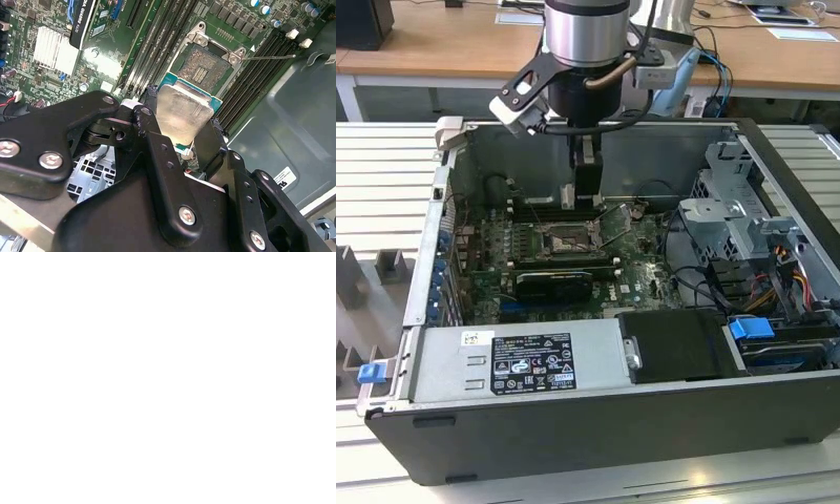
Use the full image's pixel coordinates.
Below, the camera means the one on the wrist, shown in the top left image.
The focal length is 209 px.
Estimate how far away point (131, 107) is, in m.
0.120
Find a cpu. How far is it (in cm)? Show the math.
Pixel: (184, 107)
Edge pixels: (157, 98), (203, 126)
Size in pixels = √((203 - 157)² + (126 - 98)²) = 54 px
Real size ≈ 3.9 cm
Distance from the camera = focal length · real size / size in pixels = 209 · 3.9 / 54 = 15.1 cm
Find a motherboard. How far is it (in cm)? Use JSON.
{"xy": [48, 86], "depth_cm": 26.1}
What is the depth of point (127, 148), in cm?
10.8
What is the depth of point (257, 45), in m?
0.236
